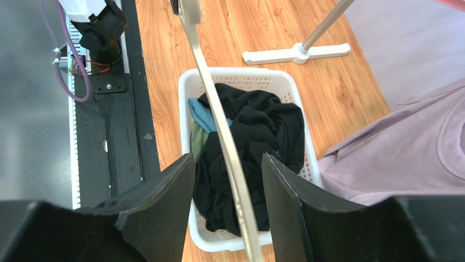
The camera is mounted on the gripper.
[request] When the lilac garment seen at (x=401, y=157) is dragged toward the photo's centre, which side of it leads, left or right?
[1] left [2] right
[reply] 1
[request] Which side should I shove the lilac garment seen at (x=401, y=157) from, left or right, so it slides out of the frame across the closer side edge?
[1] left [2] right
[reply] 1
